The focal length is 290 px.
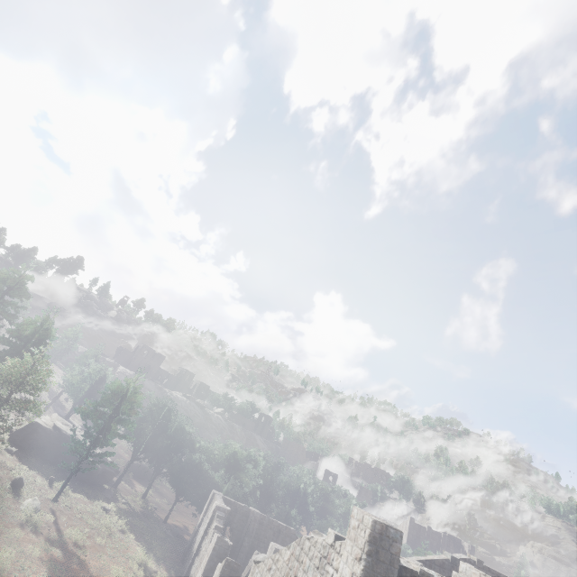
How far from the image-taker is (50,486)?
2656 centimetres

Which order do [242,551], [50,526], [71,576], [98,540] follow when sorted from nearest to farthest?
[71,576]
[50,526]
[98,540]
[242,551]

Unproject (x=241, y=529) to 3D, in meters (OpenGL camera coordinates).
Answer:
(-5.37, -27.35, -32.72)

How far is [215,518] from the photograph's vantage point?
27.9 metres

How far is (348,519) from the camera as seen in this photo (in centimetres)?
6994

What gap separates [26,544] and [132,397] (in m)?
11.8

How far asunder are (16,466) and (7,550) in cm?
1026

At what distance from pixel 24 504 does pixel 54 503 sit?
10.6ft

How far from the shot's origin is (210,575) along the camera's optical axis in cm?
2270

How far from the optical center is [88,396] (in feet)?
153

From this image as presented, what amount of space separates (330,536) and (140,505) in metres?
38.4

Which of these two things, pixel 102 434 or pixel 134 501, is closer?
pixel 102 434

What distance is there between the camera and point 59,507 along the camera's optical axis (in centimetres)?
2430

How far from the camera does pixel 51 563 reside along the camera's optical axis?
18969 millimetres

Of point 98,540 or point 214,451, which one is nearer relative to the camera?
point 98,540

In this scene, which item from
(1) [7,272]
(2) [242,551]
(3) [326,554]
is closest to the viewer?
(3) [326,554]

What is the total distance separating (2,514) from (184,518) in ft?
103

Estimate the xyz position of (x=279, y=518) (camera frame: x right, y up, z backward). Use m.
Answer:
(-1.37, -36.80, -46.09)

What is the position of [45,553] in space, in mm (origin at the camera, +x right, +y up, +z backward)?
(-16462, -17928, -19547)

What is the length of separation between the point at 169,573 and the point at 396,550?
2730 centimetres

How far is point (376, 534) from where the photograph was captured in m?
9.77

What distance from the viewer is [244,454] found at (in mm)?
45031
